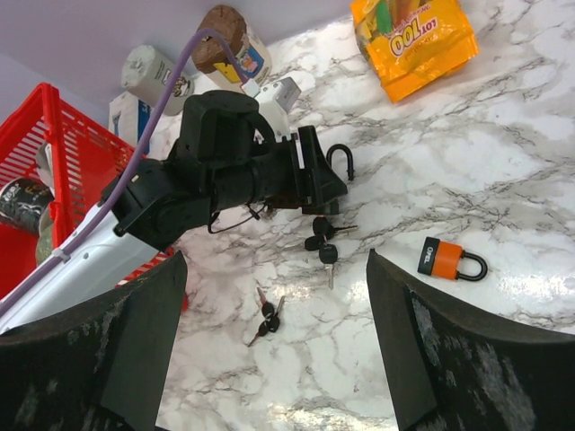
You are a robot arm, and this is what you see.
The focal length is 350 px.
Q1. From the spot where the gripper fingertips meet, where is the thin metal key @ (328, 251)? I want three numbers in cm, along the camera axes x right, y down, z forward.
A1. (6.0, 2.9, 34.7)

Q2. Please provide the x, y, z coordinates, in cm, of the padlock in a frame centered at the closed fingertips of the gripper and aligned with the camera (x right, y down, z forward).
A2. (18.3, 3.0, 26.4)

